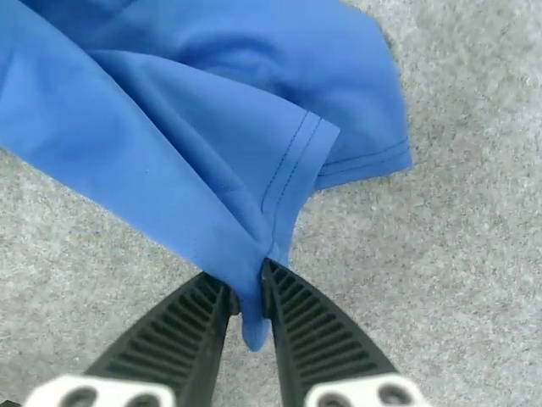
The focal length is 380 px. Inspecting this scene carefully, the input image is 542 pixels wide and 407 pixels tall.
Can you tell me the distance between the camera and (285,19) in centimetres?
20.2

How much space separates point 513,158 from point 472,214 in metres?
0.05

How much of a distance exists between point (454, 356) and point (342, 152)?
0.19 meters

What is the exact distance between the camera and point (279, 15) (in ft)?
0.66

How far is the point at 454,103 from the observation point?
251 millimetres

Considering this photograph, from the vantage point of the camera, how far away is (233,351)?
25.9 centimetres

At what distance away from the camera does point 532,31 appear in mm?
249

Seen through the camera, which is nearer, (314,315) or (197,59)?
(314,315)

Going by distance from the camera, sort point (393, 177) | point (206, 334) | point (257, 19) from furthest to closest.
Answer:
point (393, 177)
point (257, 19)
point (206, 334)

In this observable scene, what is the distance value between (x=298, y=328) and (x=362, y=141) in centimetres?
14.6

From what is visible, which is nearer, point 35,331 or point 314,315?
point 314,315

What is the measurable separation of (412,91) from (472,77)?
0.04m

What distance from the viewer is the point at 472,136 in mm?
258

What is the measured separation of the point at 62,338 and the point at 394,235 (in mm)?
224

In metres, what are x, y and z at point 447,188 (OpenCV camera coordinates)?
(0.123, -0.008, 0.263)

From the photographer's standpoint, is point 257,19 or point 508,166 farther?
point 508,166

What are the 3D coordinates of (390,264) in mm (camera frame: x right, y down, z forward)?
(86, 44, 268)

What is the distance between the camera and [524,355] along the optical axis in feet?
1.00

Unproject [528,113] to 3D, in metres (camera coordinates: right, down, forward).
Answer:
(0.177, -0.059, 0.261)

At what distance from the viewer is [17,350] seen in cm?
23.6

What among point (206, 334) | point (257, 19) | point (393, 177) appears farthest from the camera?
point (393, 177)

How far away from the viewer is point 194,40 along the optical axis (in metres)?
0.20

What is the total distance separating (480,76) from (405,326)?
0.18 metres
